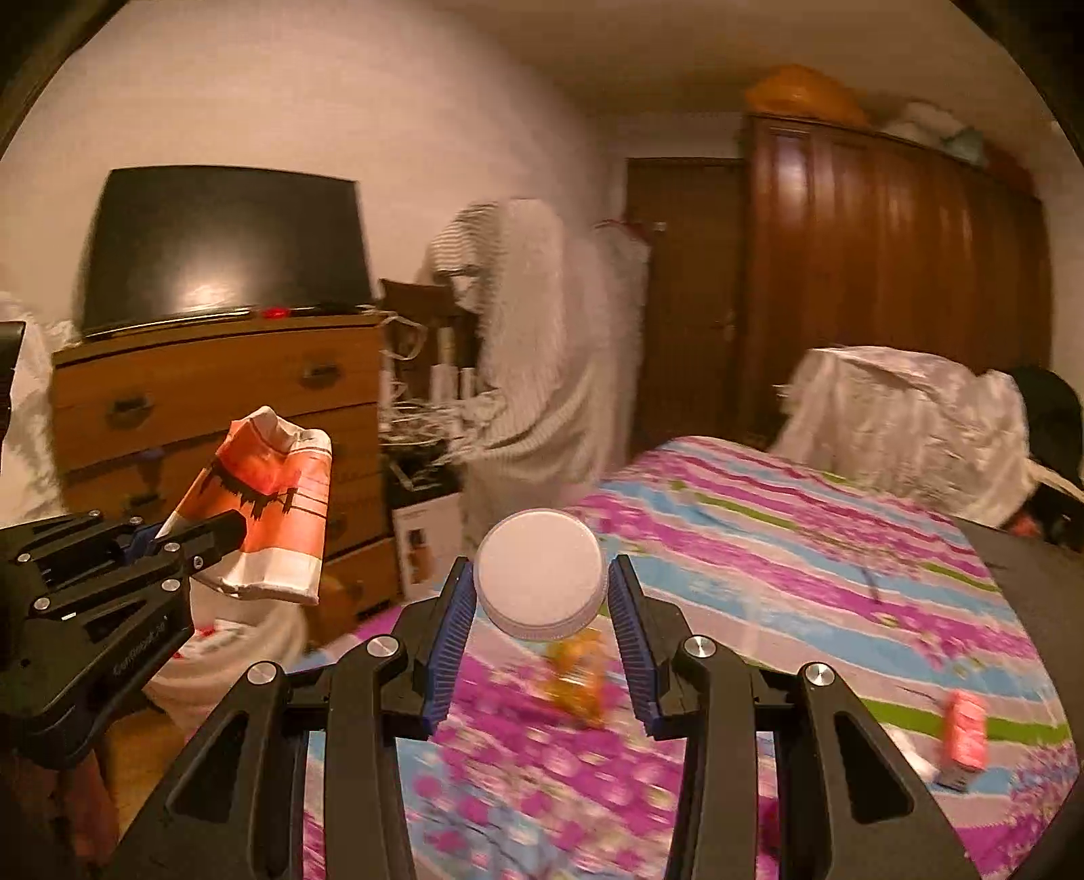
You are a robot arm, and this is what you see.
Suppose the camera sits at the origin with axes x right, y down, z forward. Where, in cm, is the yellow wrapper?
Answer:
(2.7, 16.9, 30.4)
Can you work out the 3D position of the white round lid relative to the camera? Please use x right, y down, z forward and give the numbers in cm.
Answer:
(0.0, 3.0, 11.5)
